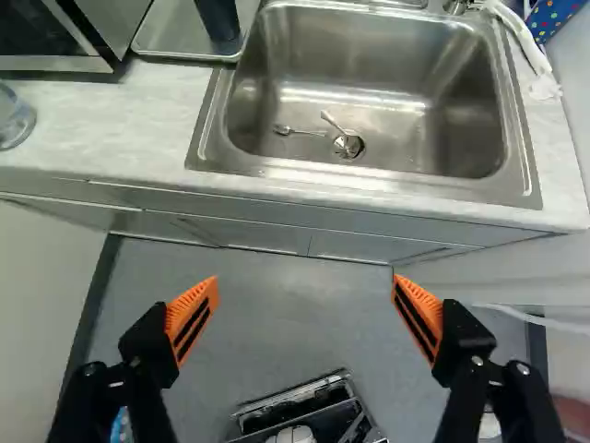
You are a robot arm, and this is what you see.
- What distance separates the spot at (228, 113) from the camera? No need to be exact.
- 17 in
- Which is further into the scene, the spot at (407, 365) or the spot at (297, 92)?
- the spot at (407, 365)
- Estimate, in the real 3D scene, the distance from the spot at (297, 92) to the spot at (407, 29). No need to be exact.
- 12 in
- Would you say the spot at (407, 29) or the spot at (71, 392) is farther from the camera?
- the spot at (407, 29)
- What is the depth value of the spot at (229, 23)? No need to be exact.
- 17 in
